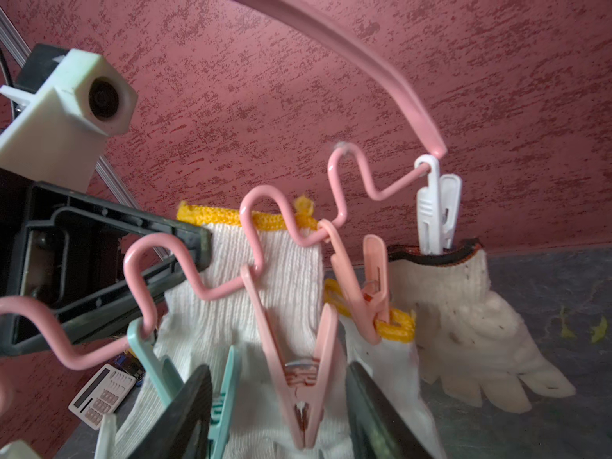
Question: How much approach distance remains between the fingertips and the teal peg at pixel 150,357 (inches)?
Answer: 0.2 inches

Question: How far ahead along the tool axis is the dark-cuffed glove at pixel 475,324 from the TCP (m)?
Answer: 0.084 metres

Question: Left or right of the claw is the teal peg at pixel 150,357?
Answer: left

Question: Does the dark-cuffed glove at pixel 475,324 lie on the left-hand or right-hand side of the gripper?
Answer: right

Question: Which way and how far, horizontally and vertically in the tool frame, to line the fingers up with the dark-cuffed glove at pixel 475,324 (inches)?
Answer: 5.8 inches right, 2.3 inches down

